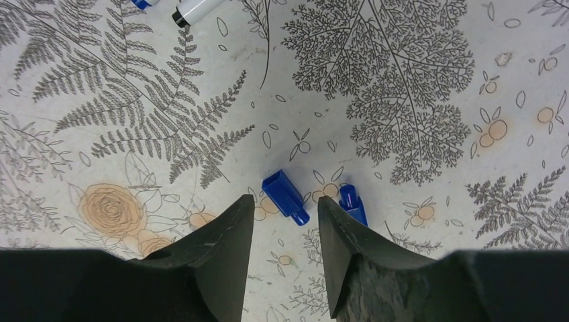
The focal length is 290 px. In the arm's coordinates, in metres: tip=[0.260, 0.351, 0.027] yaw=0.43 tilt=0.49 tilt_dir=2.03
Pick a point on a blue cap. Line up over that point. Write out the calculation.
Blue cap: at (277, 187)
Where the gripper would land: (286, 187)
Gap right in the image ≈ -0.004 m
Gap up in the image ≈ 0.000 m
Image right, in the arm's axes = (cos(yaw), sin(yaw)) = (cos(0.43), sin(0.43)) = (0.909, 0.417)
Image up, in the arm's axes = (-sin(yaw), cos(yaw)) = (-0.417, 0.909)
Move = gap right × image right + gap up × image up = -0.004 × (0.909, 0.417) + 0.000 × (-0.417, 0.909) = (-0.004, -0.002) m
Target = tip + move = (0.260, 0.351) + (-0.004, -0.002) = (0.256, 0.349) m
Length of the move = √((-0.004)² + (-0.002)²) = 0.004 m
Already lined up (within 0.02 m)? 0.004 < 0.02, so yes
